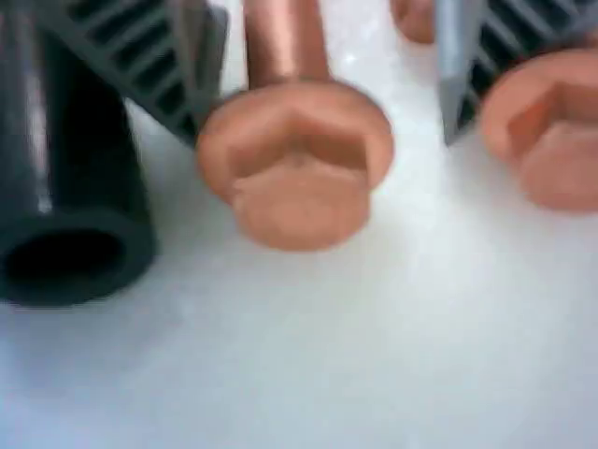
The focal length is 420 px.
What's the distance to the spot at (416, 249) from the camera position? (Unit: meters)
Roughly 0.115 meters.
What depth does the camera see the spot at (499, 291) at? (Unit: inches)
The spot at (499, 291) sits about 4.6 inches away.
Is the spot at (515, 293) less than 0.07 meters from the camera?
No.
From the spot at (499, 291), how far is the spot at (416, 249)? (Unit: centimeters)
I'd say 2.7 centimeters.
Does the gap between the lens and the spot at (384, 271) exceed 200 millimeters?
No.
